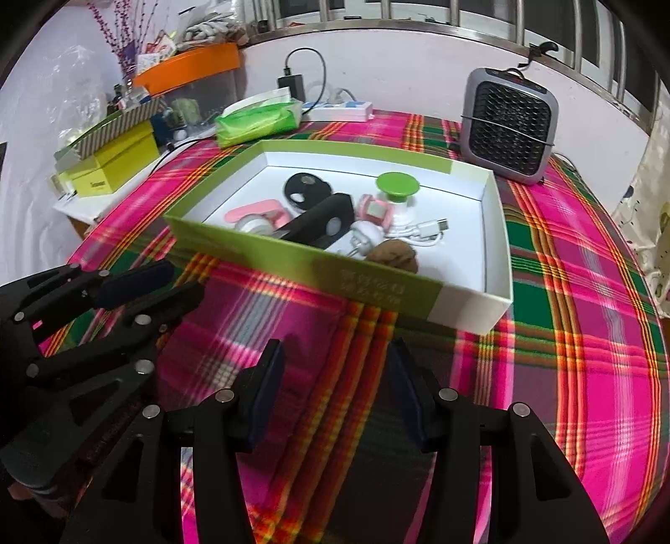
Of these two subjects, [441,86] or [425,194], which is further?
[441,86]

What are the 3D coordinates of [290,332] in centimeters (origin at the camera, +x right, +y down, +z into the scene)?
(-2.4, 2.9, 14.1)

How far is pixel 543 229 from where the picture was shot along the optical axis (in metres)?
0.18

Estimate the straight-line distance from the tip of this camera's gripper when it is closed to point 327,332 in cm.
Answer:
1.4

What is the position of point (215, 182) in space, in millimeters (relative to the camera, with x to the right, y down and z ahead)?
(-110, -92, 211)

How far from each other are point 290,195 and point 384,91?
444 millimetres

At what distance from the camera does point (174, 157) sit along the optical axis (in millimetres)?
371

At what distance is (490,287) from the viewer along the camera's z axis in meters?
0.14

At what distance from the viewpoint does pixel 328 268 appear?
5.30 inches

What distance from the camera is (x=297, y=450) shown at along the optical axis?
0.10 metres

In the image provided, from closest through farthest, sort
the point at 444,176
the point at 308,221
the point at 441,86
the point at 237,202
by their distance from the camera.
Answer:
the point at 308,221
the point at 444,176
the point at 237,202
the point at 441,86

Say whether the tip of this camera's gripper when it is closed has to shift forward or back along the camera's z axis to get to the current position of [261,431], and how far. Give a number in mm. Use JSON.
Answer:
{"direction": "back", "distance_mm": 56}

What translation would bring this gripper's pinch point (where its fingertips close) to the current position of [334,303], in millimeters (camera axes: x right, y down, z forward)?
(0, -23, 22)

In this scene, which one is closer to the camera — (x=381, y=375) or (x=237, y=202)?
(x=381, y=375)

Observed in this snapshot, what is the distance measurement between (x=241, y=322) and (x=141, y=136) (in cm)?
50.1

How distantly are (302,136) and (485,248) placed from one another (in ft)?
0.96

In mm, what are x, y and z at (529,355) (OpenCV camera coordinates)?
(117, 44, 116)

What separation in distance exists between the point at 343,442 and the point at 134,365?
95 millimetres

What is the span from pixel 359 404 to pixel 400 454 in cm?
3.2

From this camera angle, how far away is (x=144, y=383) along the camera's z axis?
0.223 feet

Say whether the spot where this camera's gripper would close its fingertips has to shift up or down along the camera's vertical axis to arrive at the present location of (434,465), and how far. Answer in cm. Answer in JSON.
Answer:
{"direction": "down", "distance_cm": 4.8}

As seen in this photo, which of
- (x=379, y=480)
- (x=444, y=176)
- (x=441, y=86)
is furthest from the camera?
(x=441, y=86)

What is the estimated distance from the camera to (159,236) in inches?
8.40

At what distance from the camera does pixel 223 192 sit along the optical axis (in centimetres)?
22.5

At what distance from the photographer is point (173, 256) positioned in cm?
19.1

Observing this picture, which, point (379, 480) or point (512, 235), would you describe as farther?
point (512, 235)

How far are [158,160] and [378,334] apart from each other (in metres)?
0.55
